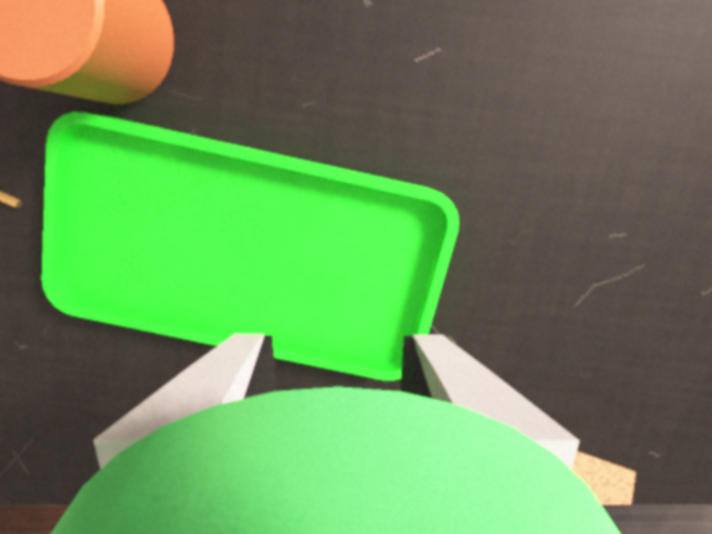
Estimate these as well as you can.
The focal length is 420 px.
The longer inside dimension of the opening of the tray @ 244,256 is 145 mm.
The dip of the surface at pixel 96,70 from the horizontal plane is 90 deg.
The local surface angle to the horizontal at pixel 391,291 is 0 deg.
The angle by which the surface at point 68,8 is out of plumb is 90 deg.
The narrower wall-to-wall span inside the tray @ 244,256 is 71 mm.
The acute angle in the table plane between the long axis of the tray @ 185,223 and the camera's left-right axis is 13 deg.
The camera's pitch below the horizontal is 74 deg.
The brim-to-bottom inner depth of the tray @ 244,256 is 8 mm.
